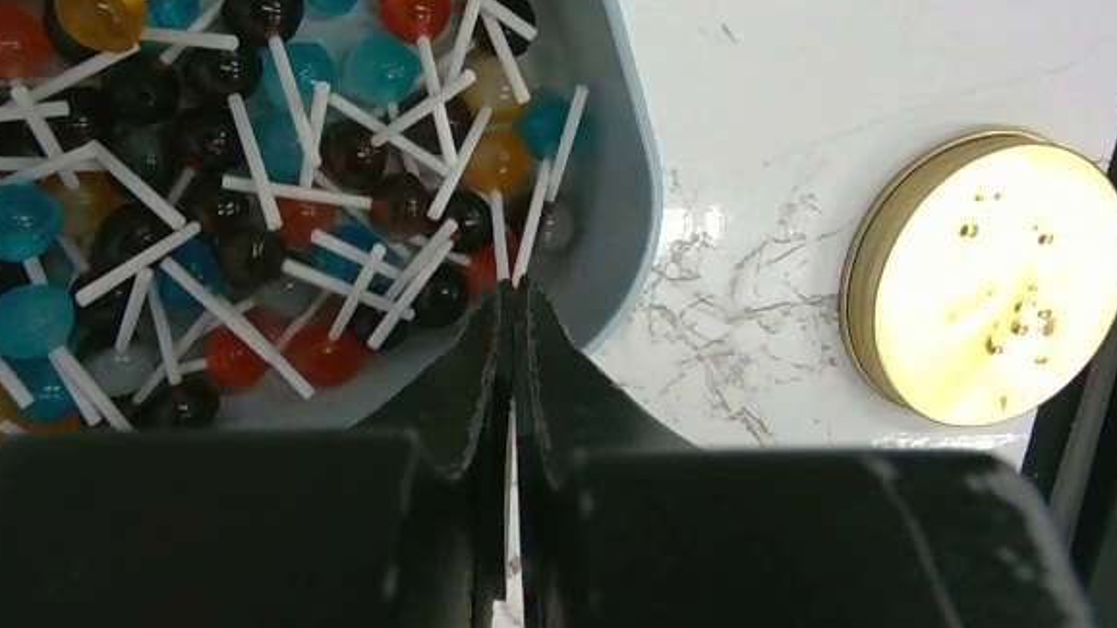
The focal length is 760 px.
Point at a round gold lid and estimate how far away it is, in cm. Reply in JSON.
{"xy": [990, 257], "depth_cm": 20.2}
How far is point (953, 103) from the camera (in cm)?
20.0
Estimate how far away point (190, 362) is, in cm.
15.8
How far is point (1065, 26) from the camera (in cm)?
20.2
